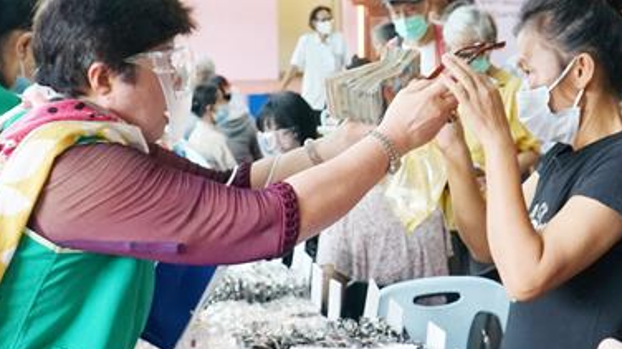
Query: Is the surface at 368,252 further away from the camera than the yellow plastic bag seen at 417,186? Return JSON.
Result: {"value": true}
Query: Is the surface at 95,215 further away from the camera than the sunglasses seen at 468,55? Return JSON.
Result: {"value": false}
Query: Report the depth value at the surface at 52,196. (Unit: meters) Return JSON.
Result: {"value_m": 2.16}
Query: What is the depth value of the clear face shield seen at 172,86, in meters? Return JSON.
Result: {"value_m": 2.39}
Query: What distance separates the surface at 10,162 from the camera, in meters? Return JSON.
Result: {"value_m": 2.17}
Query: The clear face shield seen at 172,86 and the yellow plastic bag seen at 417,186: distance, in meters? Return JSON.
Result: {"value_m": 1.08}
